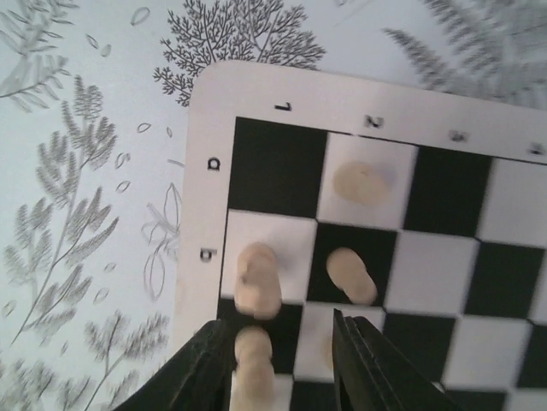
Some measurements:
Prompt: How long would the light tan pawn at (349, 277) be if I held it up to a ruler? Use m.
Response: 0.025 m

Prompt: How wide is the light tan pawn at (349, 277), for grasping purposes? Use m.
Response: 0.014 m

Prompt: How far is the light tan pawn at (349, 277) away from the board at (498, 243)? Use m.
Response: 0.074 m

